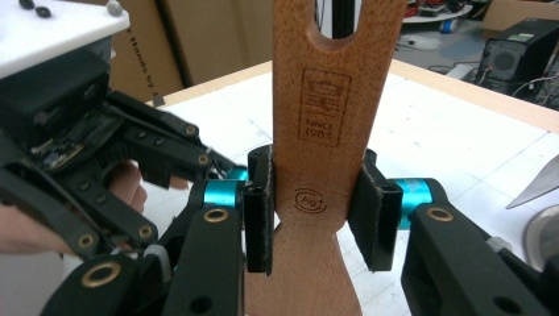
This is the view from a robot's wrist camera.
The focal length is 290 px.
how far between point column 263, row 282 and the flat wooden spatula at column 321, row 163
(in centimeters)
6.5
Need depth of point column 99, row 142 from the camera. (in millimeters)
142
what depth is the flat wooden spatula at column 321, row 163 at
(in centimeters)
8.6
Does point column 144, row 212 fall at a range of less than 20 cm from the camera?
nope
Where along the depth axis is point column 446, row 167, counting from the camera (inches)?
11.7
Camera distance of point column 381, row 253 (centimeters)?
8.2
